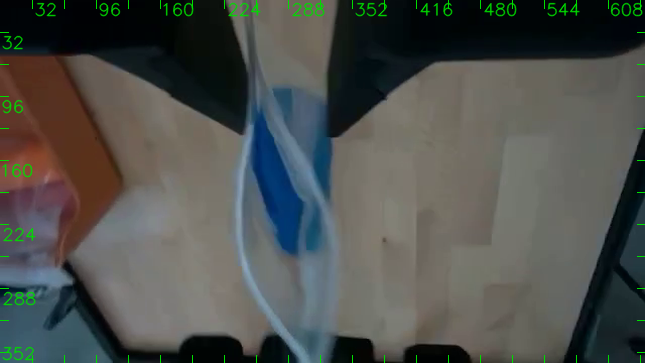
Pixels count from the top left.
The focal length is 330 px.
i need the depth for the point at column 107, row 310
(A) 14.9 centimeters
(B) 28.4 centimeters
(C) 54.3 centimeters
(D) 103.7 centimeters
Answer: (C) 54.3 centimeters
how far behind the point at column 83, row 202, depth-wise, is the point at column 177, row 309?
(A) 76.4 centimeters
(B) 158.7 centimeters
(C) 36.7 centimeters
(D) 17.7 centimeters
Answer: (D) 17.7 centimeters
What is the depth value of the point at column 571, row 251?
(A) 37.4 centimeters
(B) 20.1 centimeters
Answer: (A) 37.4 centimeters
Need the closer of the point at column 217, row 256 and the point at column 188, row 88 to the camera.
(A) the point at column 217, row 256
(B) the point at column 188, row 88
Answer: (B) the point at column 188, row 88
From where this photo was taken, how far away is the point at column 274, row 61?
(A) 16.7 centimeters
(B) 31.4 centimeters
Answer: (B) 31.4 centimeters
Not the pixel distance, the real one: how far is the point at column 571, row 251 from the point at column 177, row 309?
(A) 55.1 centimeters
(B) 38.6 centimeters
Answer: (A) 55.1 centimeters
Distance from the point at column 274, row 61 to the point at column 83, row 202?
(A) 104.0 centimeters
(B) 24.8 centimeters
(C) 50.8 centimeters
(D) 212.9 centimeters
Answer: (B) 24.8 centimeters
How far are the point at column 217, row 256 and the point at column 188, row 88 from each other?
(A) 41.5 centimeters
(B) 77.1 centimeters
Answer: (A) 41.5 centimeters
